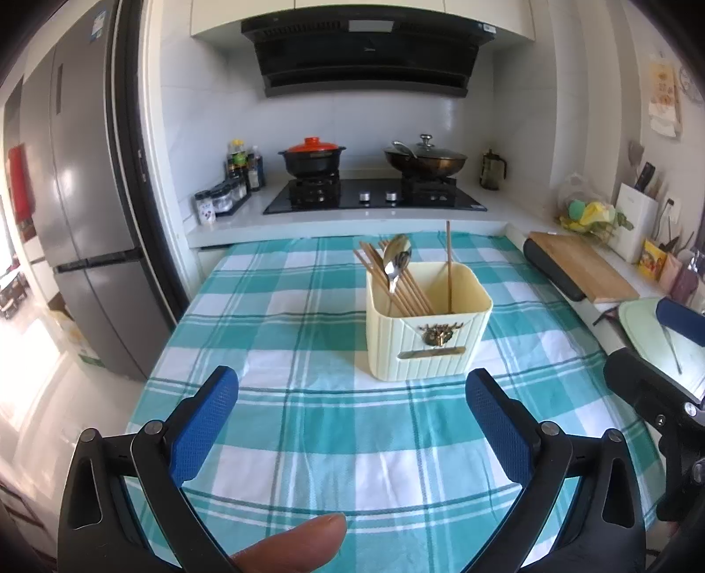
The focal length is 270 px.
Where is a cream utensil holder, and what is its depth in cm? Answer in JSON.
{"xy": [439, 345], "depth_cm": 33.4}
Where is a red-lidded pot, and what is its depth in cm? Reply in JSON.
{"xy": [314, 158], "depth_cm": 85.2}
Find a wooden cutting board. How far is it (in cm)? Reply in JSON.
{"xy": [569, 257], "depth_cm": 51.5}
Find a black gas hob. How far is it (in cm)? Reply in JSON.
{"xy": [324, 194], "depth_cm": 92.4}
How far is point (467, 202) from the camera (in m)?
0.88
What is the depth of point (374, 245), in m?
0.72
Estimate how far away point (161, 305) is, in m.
0.82
